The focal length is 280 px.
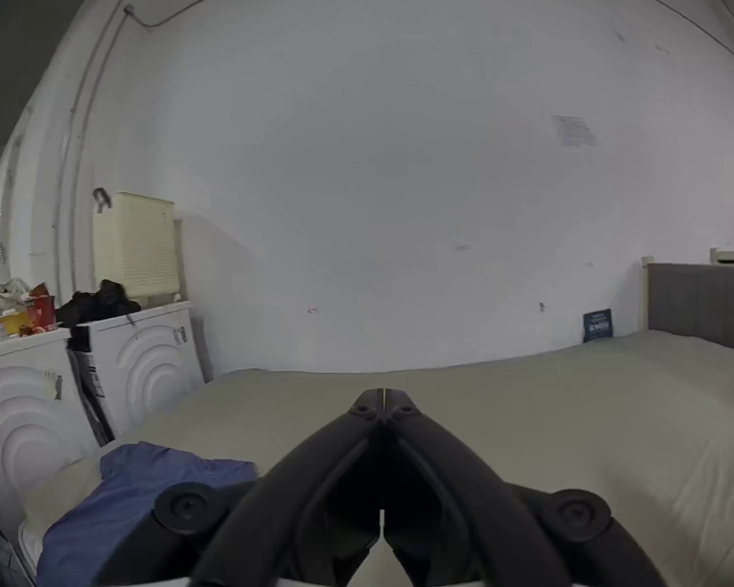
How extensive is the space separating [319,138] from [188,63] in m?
1.190

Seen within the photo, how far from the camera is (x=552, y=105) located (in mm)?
926

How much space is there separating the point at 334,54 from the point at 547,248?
52.99 inches

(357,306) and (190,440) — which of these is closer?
(190,440)

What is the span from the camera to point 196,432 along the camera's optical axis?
0.672m

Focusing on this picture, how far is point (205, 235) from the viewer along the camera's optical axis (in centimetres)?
123.3

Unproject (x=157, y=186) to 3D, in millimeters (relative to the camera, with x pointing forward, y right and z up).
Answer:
(1244, -1202, 579)

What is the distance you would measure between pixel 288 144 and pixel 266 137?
5.05 inches

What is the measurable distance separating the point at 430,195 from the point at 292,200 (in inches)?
22.93

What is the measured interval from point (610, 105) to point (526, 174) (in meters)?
0.751

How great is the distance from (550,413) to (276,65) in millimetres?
1803

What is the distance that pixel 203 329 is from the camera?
129.6 centimetres

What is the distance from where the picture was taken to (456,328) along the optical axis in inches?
43.63

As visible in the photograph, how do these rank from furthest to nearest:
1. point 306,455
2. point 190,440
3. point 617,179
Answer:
point 617,179
point 190,440
point 306,455

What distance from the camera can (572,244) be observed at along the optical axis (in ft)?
3.278

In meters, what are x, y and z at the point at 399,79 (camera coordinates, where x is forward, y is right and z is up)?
(1.013, 0.131, 0.947)

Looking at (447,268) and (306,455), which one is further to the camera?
(447,268)

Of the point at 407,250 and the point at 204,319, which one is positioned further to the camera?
the point at 204,319

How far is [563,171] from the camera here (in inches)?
38.02

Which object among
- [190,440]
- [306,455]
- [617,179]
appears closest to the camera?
[306,455]

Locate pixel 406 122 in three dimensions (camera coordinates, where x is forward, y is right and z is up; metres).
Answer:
(1.037, 0.160, 0.720)

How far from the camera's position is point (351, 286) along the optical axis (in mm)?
1153

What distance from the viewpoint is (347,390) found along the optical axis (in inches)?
38.02
